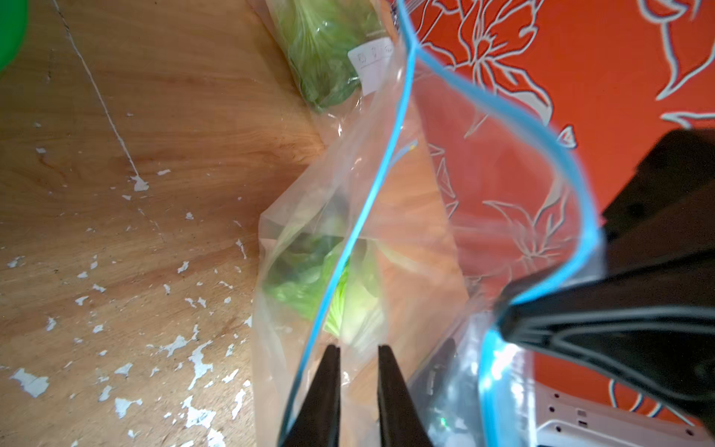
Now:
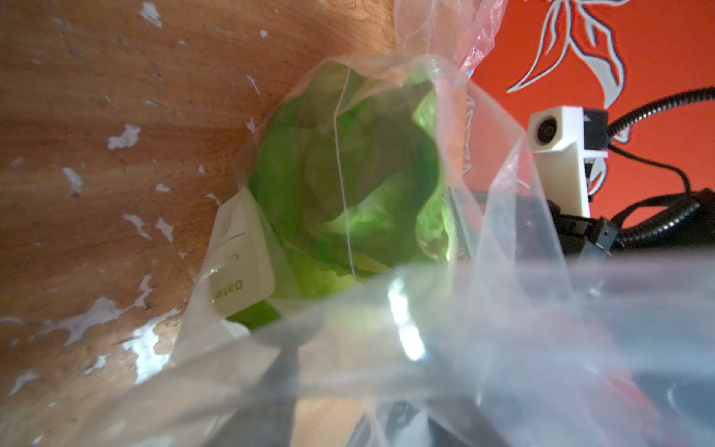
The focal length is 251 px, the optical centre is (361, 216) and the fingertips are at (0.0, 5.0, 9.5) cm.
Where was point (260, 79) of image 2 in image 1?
[240, 219]
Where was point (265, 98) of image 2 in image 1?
[244, 227]
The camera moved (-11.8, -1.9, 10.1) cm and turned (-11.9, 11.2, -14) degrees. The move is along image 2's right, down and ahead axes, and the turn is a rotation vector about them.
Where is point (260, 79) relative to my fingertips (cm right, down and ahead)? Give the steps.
In image 1: (240, 219)
Lens distortion: small
Without the rotation = (240, 219) rotated by (11.9, -11.2, 14) degrees = (177, 122)
Shift in x = 177 - 260 = -83 px
Pixels from centre = 177 - 361 = -184 px
Depth = (focal length * move right - pixels from centre * move ahead) / shift = (251 * (-11.8) - (-184) * 10.1) / (-83) = (-2961.8 - (-1858.4)) / (-83) = -1103.4 / (-83) = 13.3 cm
Right of the camera ~ -5.4 cm
Down from the camera ~ -6.8 cm
From the fingertips = (right, down, depth) - fingertips = (-5.4, -6.8, 13.3) - (0.0, 5.0, 9.5) = (-5.4, -11.8, 3.8) cm
Would closing now pinch that exact spot? no
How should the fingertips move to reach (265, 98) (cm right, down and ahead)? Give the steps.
In image 1: (244, 227)
Lens distortion: small
Without the rotation = (244, 227) rotated by (11.9, -11.2, 14) degrees = (181, 133)
Shift in x = 181 - 265 = -84 px
Pixels from centre = 181 - 361 = -180 px
Depth = (focal length * move right - pixels from centre * move ahead) / shift = (251 * (-11.8) - (-180) * 10.1) / (-84) = (-2961.8 - (-1818)) / (-84) = -1143.8 / (-84) = 13.6 cm
Right of the camera ~ -5.2 cm
Down from the camera ~ -6.0 cm
From the fingertips = (right, down, depth) - fingertips = (-5.2, -6.0, 13.6) - (0.0, 5.0, 9.5) = (-5.2, -11.0, 4.1) cm
Would closing now pinch that exact spot? no
